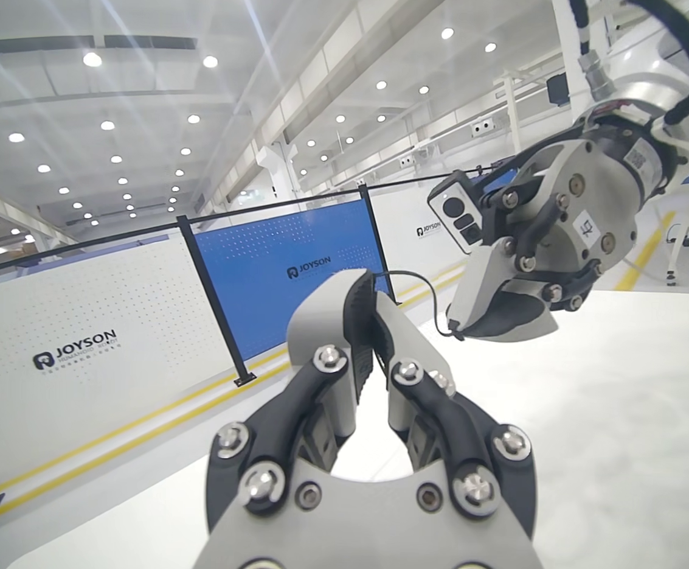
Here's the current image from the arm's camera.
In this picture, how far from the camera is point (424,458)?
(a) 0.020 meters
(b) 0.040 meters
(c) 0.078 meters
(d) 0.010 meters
c
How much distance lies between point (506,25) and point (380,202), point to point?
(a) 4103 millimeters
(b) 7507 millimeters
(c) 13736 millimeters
a
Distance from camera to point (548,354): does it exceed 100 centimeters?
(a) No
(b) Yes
a
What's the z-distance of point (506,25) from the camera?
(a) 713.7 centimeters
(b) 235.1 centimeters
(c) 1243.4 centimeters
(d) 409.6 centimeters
d
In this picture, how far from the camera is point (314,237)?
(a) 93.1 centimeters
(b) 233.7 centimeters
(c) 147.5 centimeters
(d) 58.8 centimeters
b
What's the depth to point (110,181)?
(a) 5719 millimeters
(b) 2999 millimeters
a
